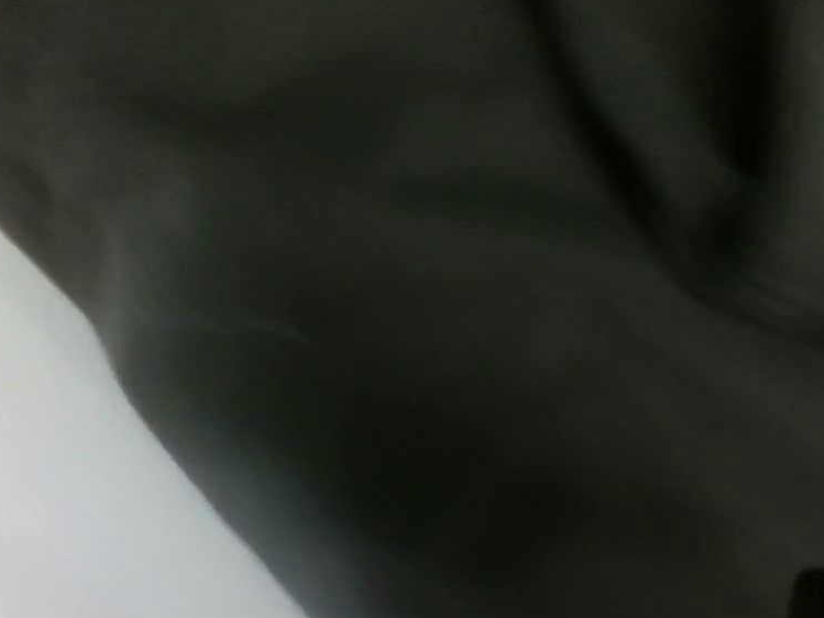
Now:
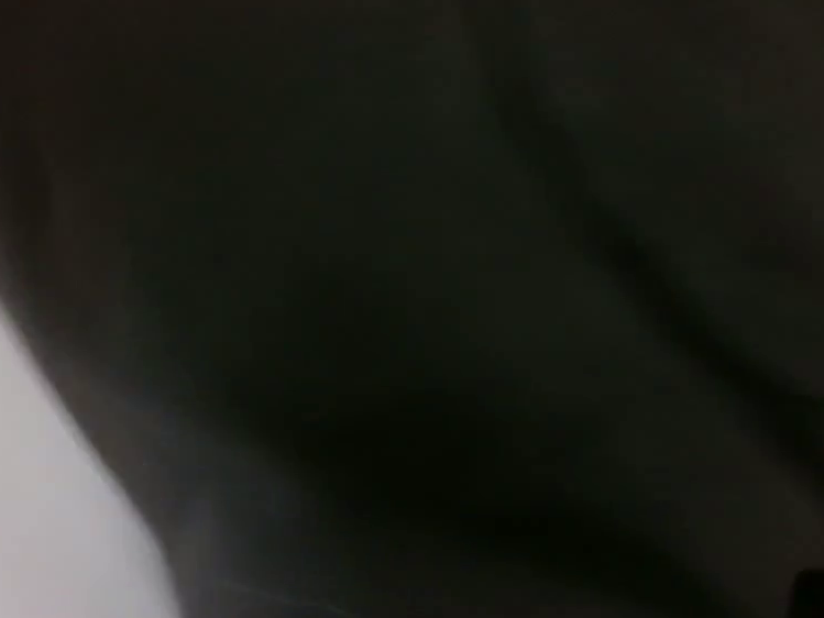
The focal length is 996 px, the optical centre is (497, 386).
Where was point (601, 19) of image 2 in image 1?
out of view
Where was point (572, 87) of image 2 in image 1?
out of view
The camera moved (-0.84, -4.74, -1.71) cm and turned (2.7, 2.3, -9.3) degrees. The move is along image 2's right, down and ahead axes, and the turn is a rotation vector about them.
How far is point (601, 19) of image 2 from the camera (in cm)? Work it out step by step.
Same point in image 1: out of view, so can't triangulate
Estimated depth ≈ 19.9 cm
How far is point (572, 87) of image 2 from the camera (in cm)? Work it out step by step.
Same point in image 1: out of view, so can't triangulate
Estimated depth ≈ 19.9 cm
